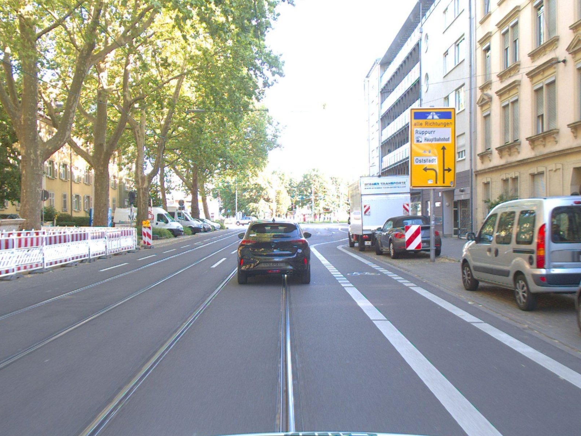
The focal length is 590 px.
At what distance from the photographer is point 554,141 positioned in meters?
22.9

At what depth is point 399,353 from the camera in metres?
6.62

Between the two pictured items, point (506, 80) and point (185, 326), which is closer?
point (185, 326)

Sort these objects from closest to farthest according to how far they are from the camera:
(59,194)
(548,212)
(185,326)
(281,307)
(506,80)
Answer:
(185,326) → (548,212) → (281,307) → (506,80) → (59,194)

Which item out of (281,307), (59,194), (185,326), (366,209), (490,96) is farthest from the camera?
(59,194)

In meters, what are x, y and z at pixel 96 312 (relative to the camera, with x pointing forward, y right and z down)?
(9.83, -3.23, 1.50)

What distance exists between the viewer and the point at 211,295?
11.8m

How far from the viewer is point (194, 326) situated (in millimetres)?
8537

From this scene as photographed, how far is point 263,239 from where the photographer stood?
12895 millimetres

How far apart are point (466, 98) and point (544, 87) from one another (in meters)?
10.1

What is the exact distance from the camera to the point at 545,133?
23.4 m

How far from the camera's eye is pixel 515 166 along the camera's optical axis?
1052 inches

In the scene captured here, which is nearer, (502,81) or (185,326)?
(185,326)

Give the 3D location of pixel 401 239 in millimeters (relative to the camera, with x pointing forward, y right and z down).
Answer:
(20828, 3951, 726)

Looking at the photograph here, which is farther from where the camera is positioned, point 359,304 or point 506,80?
point 506,80

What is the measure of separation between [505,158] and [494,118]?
254cm

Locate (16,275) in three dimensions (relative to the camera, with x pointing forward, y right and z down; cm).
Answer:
(1583, -732, 147)

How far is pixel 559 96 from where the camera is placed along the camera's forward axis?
22397mm

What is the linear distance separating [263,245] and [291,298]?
2066 mm

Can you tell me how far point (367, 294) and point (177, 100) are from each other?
3630 centimetres

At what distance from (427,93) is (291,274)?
1293 inches

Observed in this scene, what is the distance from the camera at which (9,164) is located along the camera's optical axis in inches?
1592

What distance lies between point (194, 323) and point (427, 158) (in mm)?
12240
